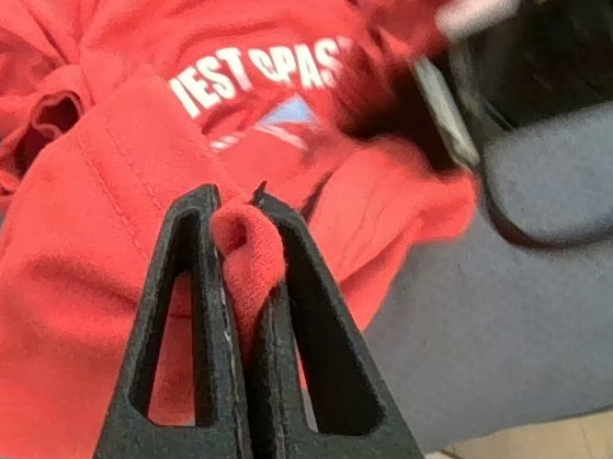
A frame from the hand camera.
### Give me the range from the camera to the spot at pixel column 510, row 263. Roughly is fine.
42 centimetres

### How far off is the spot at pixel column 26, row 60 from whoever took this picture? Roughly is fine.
33 centimetres

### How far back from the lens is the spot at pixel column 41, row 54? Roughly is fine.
33 centimetres

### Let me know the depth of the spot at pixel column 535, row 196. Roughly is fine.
44 centimetres

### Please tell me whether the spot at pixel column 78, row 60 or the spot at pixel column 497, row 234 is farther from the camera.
the spot at pixel column 497, row 234

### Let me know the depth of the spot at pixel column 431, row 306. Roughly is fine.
40 centimetres

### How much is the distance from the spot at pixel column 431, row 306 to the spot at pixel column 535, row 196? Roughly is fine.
9 centimetres

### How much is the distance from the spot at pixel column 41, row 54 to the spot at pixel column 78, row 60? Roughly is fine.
2 centimetres

